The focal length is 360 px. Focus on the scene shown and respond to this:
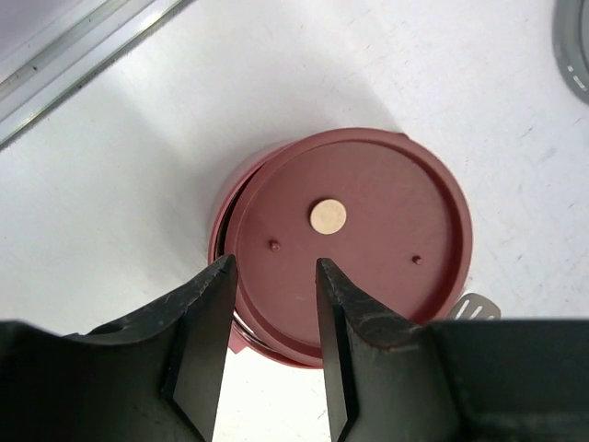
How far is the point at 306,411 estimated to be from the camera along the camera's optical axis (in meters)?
0.311

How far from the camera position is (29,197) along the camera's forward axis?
23.4 centimetres

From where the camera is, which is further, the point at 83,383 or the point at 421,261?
the point at 421,261

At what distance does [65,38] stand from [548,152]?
1.258 feet

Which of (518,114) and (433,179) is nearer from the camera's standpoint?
(433,179)

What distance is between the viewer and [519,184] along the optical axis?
0.313m

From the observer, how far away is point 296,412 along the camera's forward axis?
31.0 centimetres

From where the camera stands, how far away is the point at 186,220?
258 mm

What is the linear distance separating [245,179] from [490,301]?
0.259 meters

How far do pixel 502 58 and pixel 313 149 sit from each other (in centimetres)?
20.7

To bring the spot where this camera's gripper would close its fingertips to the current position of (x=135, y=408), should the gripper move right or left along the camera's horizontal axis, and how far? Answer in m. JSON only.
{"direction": "left", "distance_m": 0.020}

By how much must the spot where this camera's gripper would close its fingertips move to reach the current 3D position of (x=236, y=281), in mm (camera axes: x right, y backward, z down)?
(-18, -11, 8)

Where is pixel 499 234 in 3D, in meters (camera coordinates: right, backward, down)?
(0.188, -0.319, 0.009)

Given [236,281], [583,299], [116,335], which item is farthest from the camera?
[583,299]

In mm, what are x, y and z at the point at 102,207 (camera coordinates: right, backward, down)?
(-126, -245, -12)

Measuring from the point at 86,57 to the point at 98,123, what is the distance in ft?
0.140

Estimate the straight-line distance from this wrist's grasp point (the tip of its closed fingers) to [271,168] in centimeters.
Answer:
5.9

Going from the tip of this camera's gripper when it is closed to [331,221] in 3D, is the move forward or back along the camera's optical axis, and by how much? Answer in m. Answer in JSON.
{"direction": "forward", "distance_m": 0.058}

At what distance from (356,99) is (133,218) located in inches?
7.17

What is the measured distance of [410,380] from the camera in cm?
4.4

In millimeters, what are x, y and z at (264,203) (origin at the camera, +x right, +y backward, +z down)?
(-13, -198, -12)

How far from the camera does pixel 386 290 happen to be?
0.223 m

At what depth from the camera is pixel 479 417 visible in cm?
3.0

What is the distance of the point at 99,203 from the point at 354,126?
0.623 ft

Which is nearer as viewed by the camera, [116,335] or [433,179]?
[116,335]

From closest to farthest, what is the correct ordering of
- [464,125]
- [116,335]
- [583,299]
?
1. [116,335]
2. [464,125]
3. [583,299]

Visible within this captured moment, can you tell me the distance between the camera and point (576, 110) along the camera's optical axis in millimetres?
311
